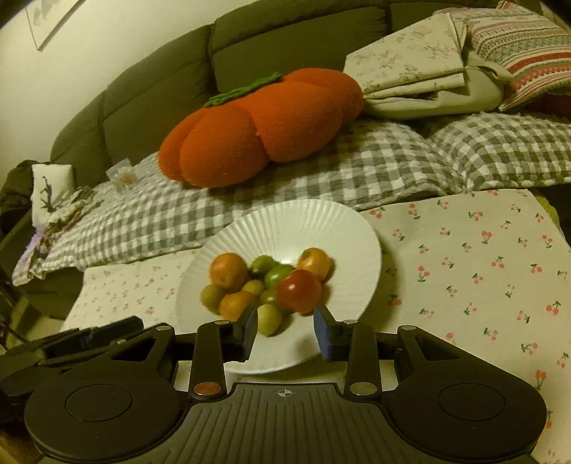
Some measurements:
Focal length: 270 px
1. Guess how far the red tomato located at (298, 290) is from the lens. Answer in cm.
I'd say 21.6 cm.
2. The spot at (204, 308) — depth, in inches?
Approximately 10.3 in.
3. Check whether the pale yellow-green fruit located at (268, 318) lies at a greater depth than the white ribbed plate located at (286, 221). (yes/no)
no
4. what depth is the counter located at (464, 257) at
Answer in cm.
Close to 22.3 cm.
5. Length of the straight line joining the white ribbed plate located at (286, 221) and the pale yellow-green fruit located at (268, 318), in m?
It comes to 0.135 m.
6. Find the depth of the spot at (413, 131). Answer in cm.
About 38.3 cm.
